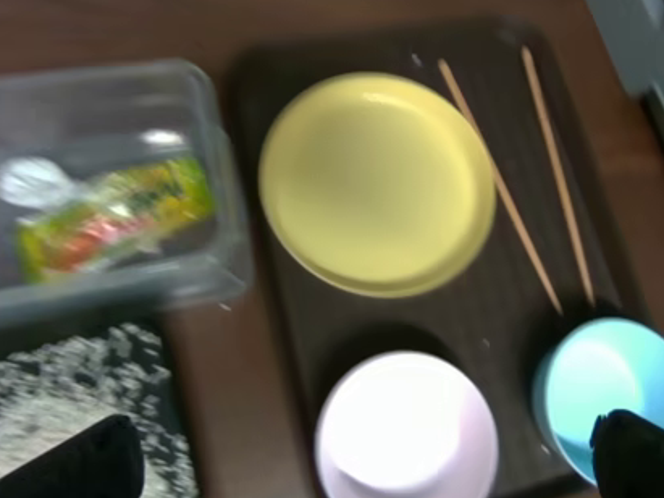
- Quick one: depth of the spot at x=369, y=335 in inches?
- approx. 15.7 in
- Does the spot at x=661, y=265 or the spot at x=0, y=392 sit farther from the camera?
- the spot at x=661, y=265
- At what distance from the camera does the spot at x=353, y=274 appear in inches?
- approx. 15.9 in
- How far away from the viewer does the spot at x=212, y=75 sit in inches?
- approx. 17.3 in
